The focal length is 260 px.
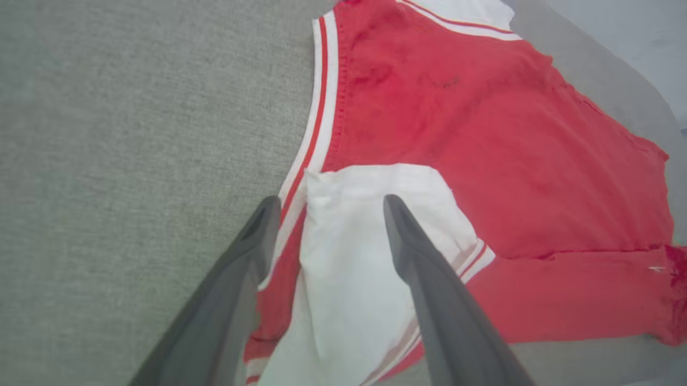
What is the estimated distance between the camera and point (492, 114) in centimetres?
21.2

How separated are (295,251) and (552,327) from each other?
0.200m

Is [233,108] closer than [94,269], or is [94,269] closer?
[94,269]

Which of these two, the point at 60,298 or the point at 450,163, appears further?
the point at 450,163

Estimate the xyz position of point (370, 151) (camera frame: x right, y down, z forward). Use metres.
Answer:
(0.018, -0.019, 0.165)

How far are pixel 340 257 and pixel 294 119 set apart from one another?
0.083 meters

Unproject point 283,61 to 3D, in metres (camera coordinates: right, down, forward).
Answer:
(-0.036, -0.075, 0.162)

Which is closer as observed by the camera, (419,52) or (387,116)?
(387,116)

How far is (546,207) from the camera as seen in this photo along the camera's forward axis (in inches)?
8.17

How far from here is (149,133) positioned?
128 mm

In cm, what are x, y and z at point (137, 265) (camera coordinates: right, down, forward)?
(-9.3, 3.7, 11.6)

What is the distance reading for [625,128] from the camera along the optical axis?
28.5 centimetres

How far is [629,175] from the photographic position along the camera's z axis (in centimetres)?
25.8

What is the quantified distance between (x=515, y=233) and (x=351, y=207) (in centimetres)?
13.5

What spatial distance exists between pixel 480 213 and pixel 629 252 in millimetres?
182

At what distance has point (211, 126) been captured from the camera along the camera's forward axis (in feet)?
0.454

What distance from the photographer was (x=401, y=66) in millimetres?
187

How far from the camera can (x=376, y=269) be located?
13.1 cm

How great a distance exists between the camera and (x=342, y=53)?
0.169 metres

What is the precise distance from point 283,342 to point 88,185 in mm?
115

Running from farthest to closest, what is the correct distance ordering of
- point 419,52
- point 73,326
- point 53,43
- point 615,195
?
point 615,195
point 419,52
point 53,43
point 73,326

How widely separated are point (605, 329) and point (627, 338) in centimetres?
5.8

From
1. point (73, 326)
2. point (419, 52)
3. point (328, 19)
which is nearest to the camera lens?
point (73, 326)
